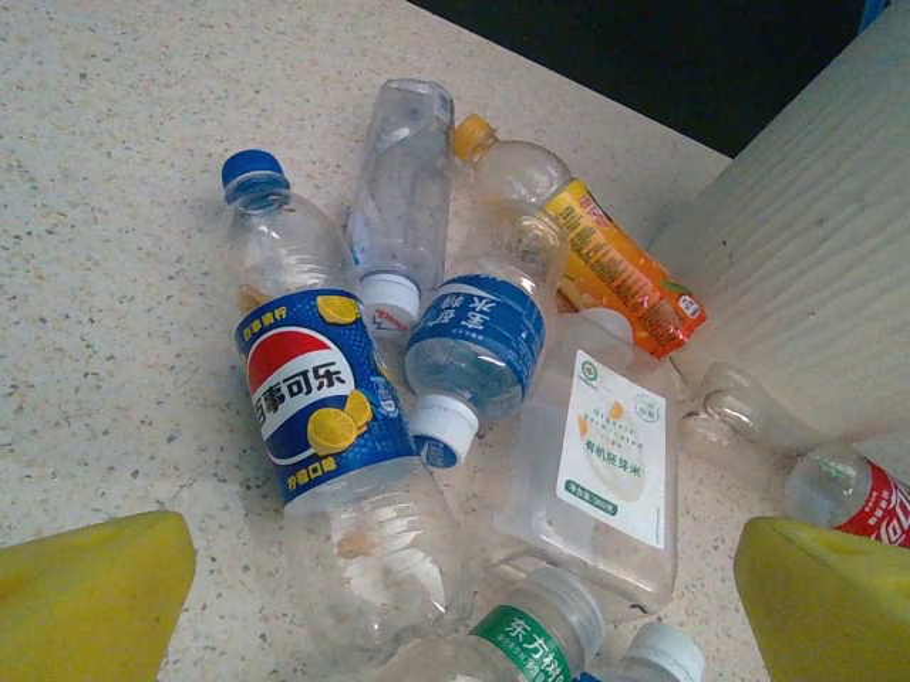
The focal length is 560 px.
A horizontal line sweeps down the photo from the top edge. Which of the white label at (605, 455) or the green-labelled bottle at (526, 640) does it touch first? The white label
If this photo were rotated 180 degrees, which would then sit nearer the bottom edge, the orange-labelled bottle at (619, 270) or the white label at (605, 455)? The orange-labelled bottle
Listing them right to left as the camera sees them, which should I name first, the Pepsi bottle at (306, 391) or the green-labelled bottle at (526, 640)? The green-labelled bottle
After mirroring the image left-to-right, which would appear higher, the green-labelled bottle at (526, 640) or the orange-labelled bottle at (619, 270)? The orange-labelled bottle
